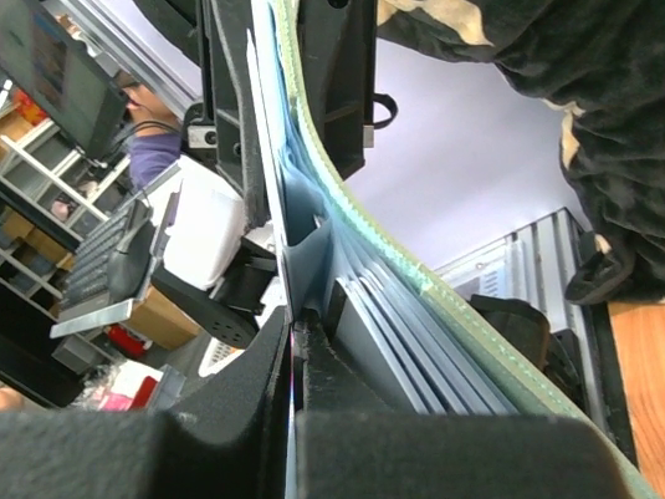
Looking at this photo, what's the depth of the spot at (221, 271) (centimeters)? ~50.7 cm.
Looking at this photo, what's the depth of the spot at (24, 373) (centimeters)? ~381.5 cm.
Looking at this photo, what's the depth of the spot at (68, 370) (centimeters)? ~412.4 cm.
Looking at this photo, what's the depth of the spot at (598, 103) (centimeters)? ~41.3 cm.
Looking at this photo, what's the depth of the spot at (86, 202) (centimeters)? ~404.0 cm.
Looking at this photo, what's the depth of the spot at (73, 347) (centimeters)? ~427.5 cm.
